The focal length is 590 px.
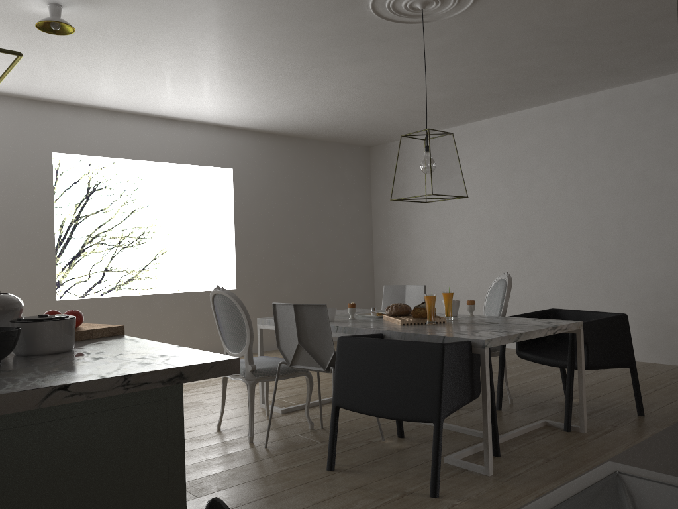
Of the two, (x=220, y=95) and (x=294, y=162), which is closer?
(x=220, y=95)

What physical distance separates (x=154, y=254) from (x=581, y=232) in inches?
163

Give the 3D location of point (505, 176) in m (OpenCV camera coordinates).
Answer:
(1.69, -0.79, 5.98)

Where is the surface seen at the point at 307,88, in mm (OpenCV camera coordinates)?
(-260, -1369, 4847)

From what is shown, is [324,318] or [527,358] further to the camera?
[527,358]

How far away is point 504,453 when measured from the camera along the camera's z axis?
9.15ft

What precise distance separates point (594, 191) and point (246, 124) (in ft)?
11.2

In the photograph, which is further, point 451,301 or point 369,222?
point 369,222

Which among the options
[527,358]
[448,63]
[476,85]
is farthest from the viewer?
[476,85]

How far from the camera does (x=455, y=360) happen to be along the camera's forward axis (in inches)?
96.3

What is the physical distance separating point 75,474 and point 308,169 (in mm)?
5768

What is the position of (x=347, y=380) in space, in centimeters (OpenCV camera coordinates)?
(4, 57, 266)

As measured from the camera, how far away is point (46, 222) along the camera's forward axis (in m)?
4.95

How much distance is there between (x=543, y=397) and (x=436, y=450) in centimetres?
182

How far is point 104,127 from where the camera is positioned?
208 inches

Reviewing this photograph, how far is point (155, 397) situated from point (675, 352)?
15.5 feet

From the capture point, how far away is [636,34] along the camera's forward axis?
3.88 meters

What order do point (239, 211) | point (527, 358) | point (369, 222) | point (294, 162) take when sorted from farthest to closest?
1. point (369, 222)
2. point (294, 162)
3. point (239, 211)
4. point (527, 358)

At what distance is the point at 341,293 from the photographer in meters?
7.07

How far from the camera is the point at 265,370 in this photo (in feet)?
10.4

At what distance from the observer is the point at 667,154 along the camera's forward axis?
15.8ft

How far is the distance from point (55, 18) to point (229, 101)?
2.10m

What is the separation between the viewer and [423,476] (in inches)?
99.7
